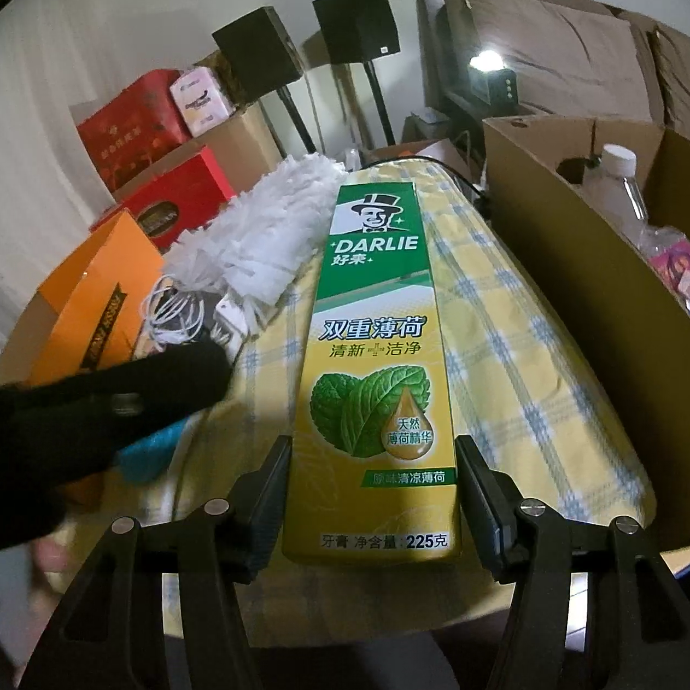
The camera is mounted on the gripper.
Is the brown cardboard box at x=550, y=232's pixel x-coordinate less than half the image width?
no
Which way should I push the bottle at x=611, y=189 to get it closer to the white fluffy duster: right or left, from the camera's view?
left
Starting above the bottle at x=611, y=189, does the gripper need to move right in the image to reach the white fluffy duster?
no
